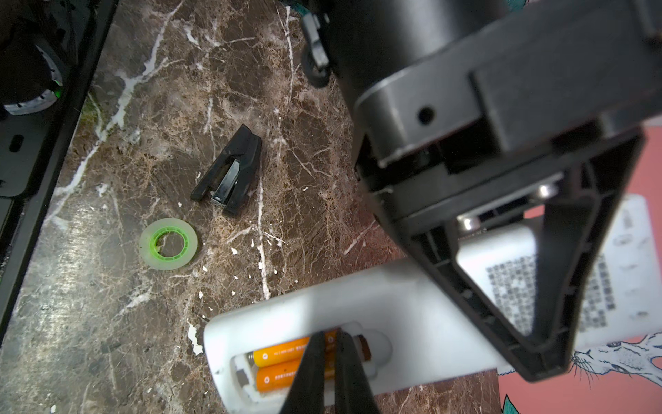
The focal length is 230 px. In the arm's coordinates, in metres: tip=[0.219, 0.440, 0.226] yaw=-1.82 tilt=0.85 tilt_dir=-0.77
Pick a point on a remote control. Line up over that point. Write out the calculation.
Remote control: at (286, 308)
Going straight down, the gripper lands at: (236, 301)
Gap right in the image ~ -0.013 m (as if seen from straight overhead; perspective puts the point's pixel right of the landing spot)
Gap up in the image ~ 0.013 m (as if seen from straight overhead; perspective puts the point's pixel below the landing spot)
Image right, in the arm's axes = (cos(yaw), sin(yaw)) = (cos(-1.82), sin(-1.82)) = (-0.247, -0.969)
Image up, in the arm's axes = (-sin(yaw), cos(yaw)) = (0.969, -0.247)
Move = gap right * image right + gap up * image up = -0.013 * (-0.247, -0.969) + 0.013 * (0.969, -0.247) = (0.016, 0.009) m
Goal = tip + move = (0.219, 0.440) + (0.016, 0.009) = (0.235, 0.449) m
Length of the move = sqrt(0.016**2 + 0.009**2) = 0.018 m
Already lined up (within 0.02 m)? 0.018 < 0.02, so yes
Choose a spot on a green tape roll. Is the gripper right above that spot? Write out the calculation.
Green tape roll: at (168, 244)
Going straight down, the gripper lands at: (236, 301)
Gap right in the image ~ -0.075 m
Gap up in the image ~ 0.058 m
Image right, in the arm's axes = (cos(yaw), sin(yaw)) = (cos(-1.82), sin(-1.82)) = (-0.247, -0.969)
Image up, in the arm's axes = (-sin(yaw), cos(yaw)) = (0.969, -0.247)
Move = gap right * image right + gap up * image up = -0.075 * (-0.247, -0.969) + 0.058 * (0.969, -0.247) = (0.075, 0.058) m
Goal = tip + move = (0.219, 0.440) + (0.075, 0.058) = (0.294, 0.498) m
Length of the move = sqrt(0.075**2 + 0.058**2) = 0.095 m
Lined up (within 0.02 m)? 0.095 >= 0.02, so no
